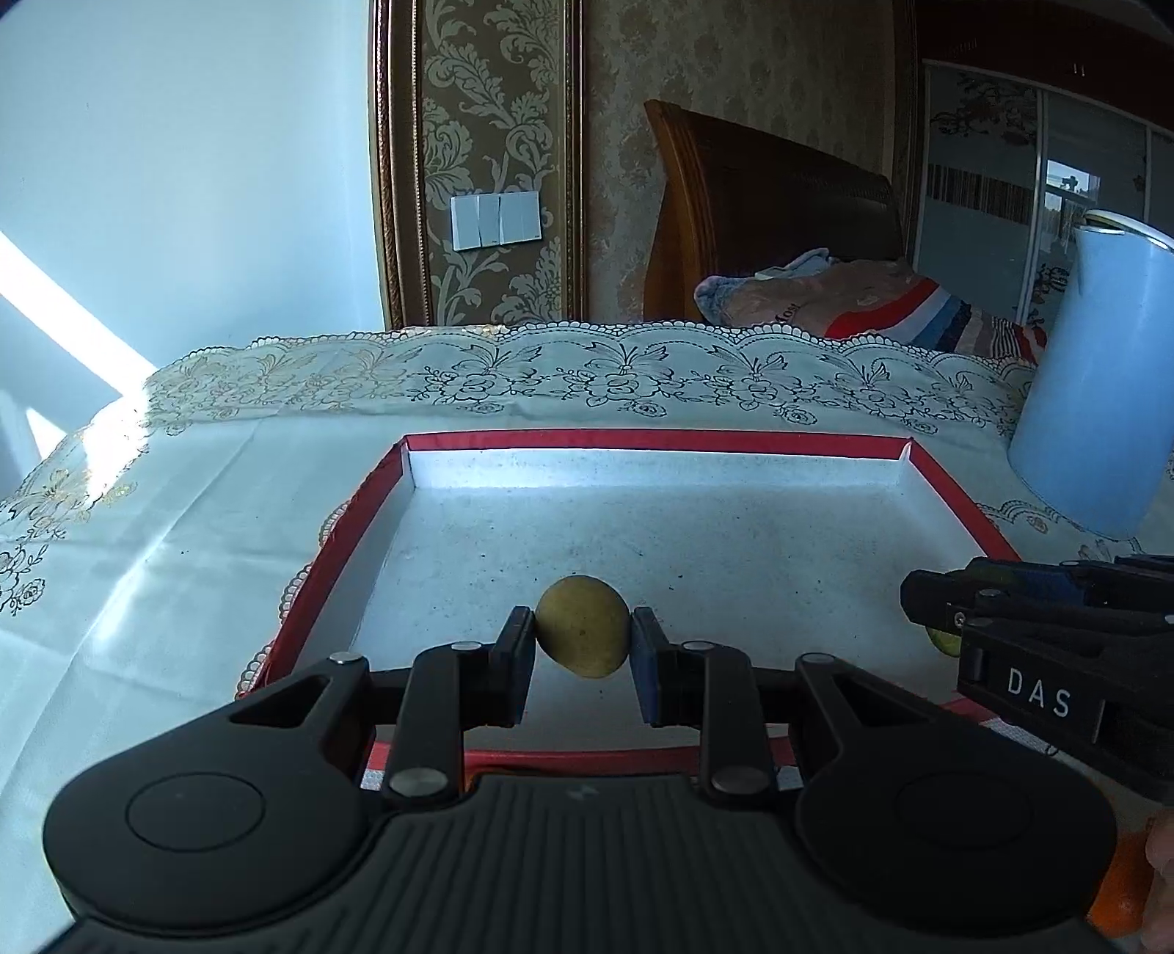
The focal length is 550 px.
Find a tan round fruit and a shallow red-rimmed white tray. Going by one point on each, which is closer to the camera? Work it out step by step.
Tan round fruit: at (580, 617), depth ≈ 14.6 cm
Shallow red-rimmed white tray: at (776, 548), depth ≈ 27.1 cm
Depths: 14.6 < 27.1
Answer: tan round fruit
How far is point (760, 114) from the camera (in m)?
1.27
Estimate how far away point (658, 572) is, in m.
0.26
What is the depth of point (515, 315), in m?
0.95
